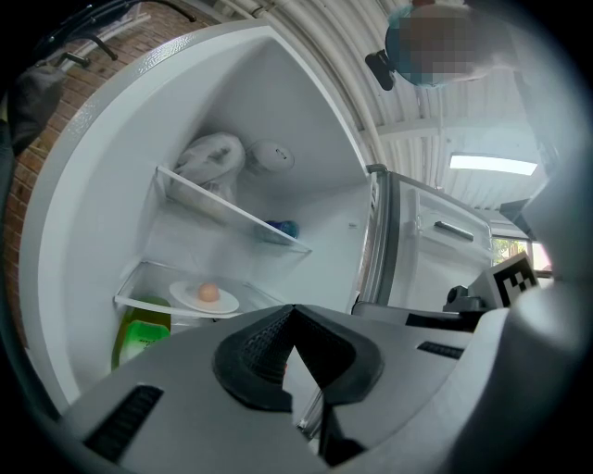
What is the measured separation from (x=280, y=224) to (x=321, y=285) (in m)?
0.225

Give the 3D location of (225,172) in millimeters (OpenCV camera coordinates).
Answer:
(-171, -169, 323)

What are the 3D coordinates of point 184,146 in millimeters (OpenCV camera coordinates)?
(-228, -195, 224)

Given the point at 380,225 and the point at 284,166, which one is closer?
the point at 380,225

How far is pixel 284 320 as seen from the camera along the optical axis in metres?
0.090

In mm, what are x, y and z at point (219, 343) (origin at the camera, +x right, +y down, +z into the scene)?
(-36, 52, 55)

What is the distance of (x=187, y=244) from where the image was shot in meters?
0.405

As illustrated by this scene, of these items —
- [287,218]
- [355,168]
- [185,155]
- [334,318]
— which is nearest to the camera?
[334,318]

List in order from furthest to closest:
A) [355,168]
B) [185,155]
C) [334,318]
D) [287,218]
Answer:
[287,218] > [355,168] > [185,155] > [334,318]

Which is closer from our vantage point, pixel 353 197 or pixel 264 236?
pixel 353 197

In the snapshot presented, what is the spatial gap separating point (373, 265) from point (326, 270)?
12.5 centimetres

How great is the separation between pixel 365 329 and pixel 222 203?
0.818 ft

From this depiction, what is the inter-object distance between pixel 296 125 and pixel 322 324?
1.135ft

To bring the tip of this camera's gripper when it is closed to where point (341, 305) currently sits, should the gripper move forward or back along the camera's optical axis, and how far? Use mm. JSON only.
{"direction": "forward", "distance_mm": 204}

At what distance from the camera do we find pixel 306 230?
1.529 ft

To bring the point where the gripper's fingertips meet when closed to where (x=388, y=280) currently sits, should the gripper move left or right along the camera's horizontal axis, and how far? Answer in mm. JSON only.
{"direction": "right", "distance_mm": 210}

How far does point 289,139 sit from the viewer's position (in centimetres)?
29.6

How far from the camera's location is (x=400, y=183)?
32.0cm

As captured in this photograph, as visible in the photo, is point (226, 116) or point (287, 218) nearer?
point (226, 116)

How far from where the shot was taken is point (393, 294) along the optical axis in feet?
0.846

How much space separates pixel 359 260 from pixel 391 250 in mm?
82

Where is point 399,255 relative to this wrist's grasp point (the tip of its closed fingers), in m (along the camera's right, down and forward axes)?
(0.241, -0.011, 0.167)

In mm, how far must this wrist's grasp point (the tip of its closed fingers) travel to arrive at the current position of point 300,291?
309

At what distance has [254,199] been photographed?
0.563m

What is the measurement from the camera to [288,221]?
1.467 ft

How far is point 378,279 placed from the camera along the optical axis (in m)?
0.283

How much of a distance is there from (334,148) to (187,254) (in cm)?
53.5
